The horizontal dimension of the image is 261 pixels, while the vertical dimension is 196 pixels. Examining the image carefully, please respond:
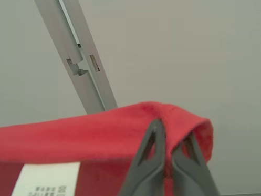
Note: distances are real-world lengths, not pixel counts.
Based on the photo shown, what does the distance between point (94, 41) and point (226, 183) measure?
1.429 ft

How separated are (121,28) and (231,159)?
0.365m

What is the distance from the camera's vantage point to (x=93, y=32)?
0.487m

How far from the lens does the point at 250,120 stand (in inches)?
19.74

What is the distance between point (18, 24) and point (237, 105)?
0.447 m

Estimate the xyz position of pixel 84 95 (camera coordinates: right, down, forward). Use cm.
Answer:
(-9.4, -0.4, 55.5)

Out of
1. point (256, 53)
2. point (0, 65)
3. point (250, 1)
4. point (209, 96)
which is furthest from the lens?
point (0, 65)

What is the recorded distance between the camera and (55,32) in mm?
505

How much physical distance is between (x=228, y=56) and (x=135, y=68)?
6.83 inches

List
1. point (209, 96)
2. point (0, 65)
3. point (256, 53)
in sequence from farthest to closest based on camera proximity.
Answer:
point (0, 65)
point (209, 96)
point (256, 53)

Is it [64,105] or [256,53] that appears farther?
[64,105]

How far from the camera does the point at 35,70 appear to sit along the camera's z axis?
1.806 ft

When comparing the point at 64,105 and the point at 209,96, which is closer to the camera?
the point at 209,96

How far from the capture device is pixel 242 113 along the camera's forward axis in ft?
1.634

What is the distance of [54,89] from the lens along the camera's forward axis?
563 mm

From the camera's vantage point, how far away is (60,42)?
51.2cm

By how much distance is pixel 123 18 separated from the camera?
1.516 ft

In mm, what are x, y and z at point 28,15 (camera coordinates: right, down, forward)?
(-186, -151, 500)

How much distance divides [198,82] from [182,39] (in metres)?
0.089

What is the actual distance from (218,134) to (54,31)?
15.13 inches

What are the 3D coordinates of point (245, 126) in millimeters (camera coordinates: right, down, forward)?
(236, 58, 511)

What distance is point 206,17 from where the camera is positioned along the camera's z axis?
16.99 inches

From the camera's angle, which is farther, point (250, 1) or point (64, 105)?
point (64, 105)
